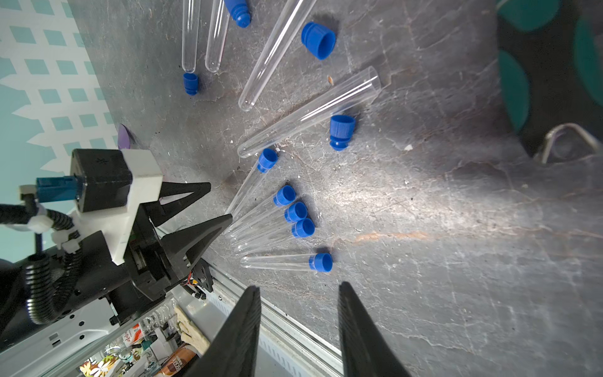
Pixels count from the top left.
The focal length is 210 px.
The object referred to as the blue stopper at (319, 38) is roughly 2.2 centimetres long.
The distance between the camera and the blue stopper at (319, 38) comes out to 12.8 centimetres.
